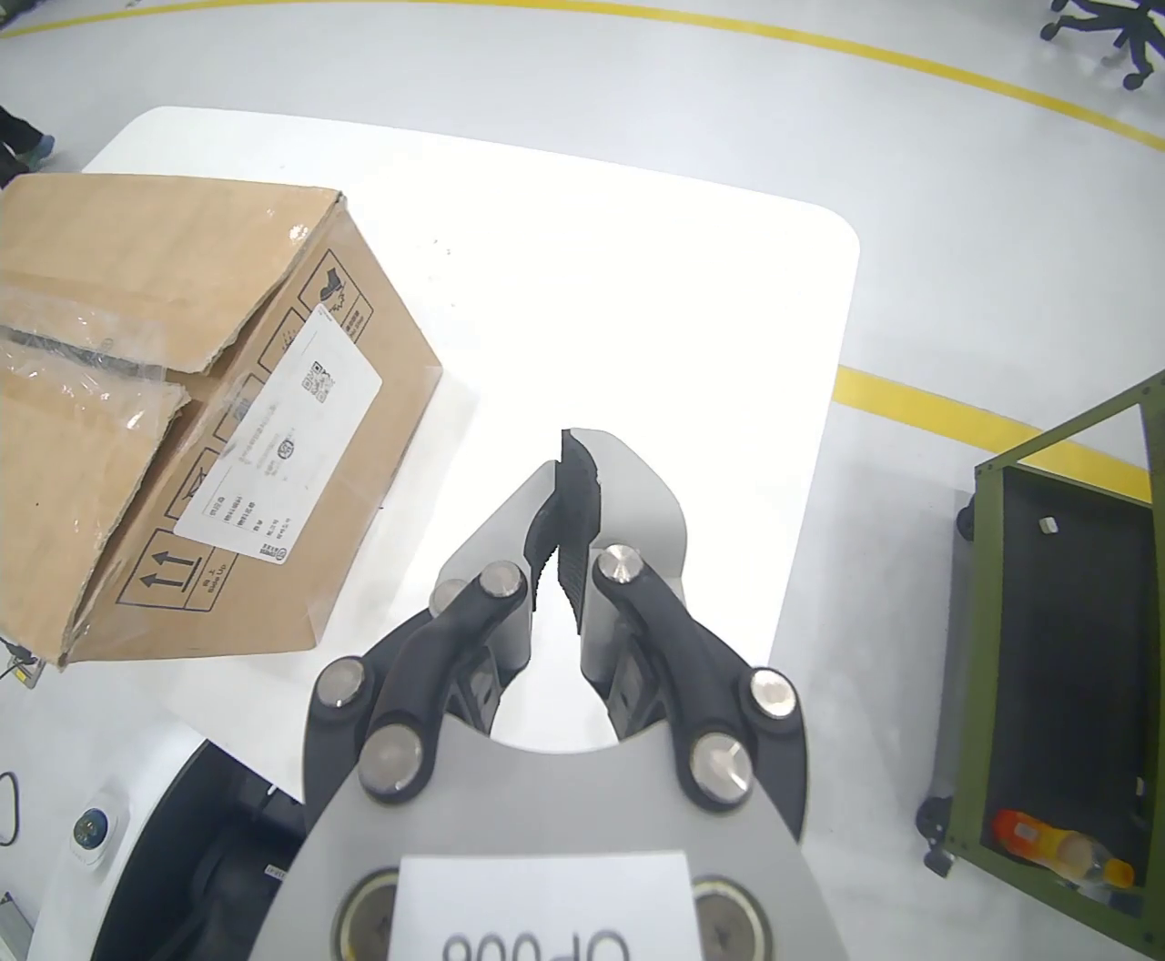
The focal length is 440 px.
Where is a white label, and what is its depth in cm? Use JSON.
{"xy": [257, 499], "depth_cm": 22.2}
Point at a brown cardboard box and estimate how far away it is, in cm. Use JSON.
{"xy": [156, 305], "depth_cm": 20.5}
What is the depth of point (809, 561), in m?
0.863
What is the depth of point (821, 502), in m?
0.903
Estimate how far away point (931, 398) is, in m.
0.962
